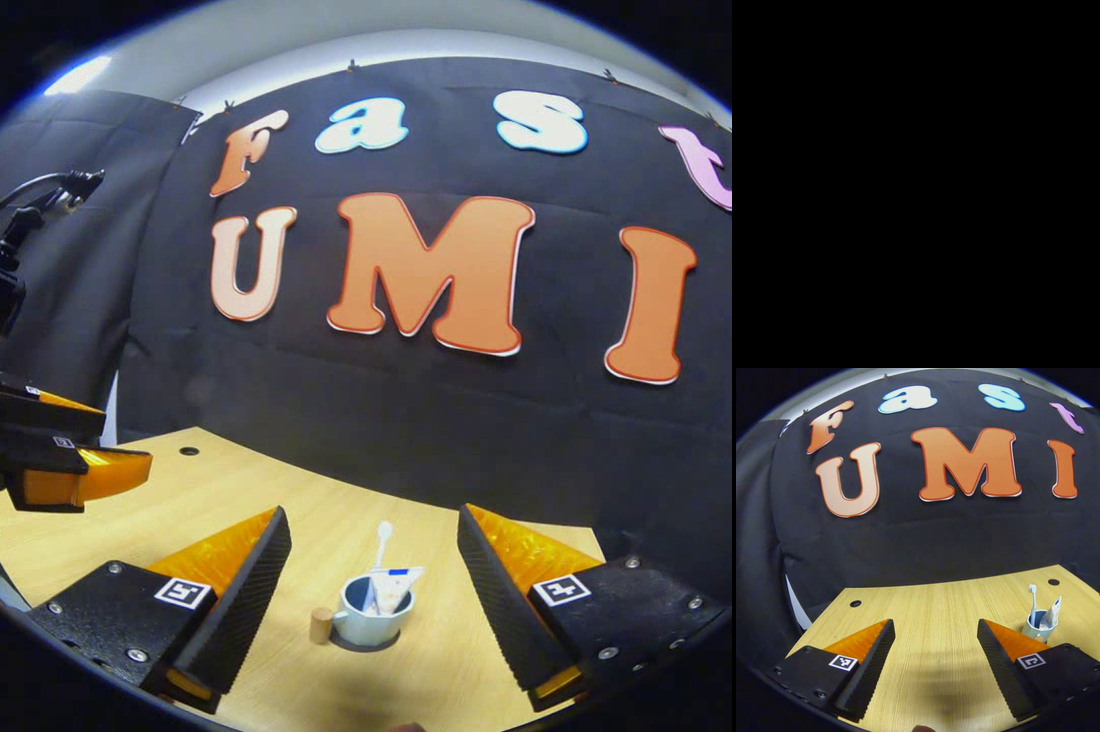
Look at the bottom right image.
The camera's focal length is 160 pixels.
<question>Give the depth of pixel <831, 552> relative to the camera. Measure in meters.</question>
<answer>Approx. 0.618 meters</answer>
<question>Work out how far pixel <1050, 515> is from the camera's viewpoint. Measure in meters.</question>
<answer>Approx. 0.432 meters</answer>
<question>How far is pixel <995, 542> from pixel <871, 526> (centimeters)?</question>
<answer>Approx. 44.0 centimeters</answer>
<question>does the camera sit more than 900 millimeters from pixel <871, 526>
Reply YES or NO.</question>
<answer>NO</answer>
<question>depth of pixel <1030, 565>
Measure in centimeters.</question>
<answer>Approx. 52.0 centimeters</answer>
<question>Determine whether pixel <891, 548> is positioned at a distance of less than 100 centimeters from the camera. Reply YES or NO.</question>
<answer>YES</answer>
